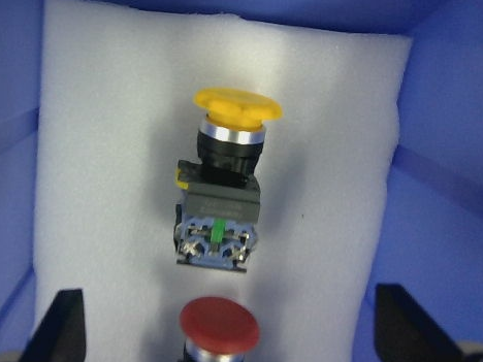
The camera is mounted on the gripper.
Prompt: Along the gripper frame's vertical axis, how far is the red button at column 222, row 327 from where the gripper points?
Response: down: 4.4 cm

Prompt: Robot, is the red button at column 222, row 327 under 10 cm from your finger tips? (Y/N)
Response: Y

